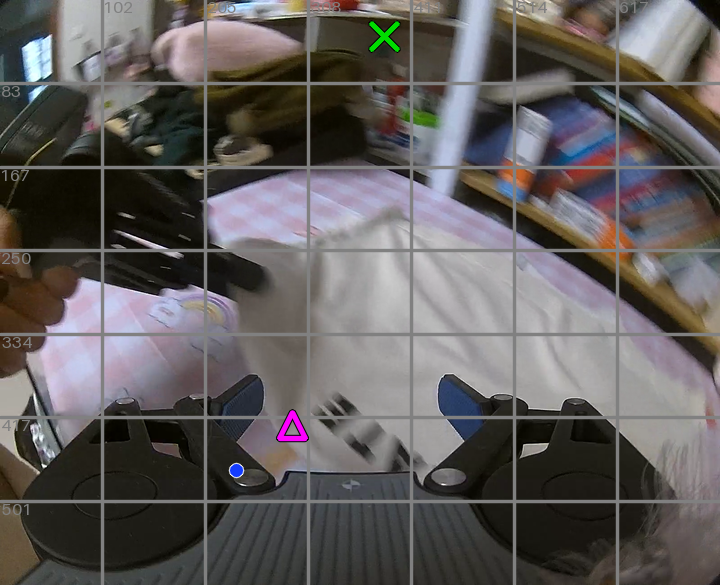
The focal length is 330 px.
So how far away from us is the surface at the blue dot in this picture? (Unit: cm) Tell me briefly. It's about 5.6 centimeters away.
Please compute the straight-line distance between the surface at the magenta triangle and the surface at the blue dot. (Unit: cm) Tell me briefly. It comes to 15.8 centimeters.
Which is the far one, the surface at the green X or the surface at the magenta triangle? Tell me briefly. The surface at the green X is further away.
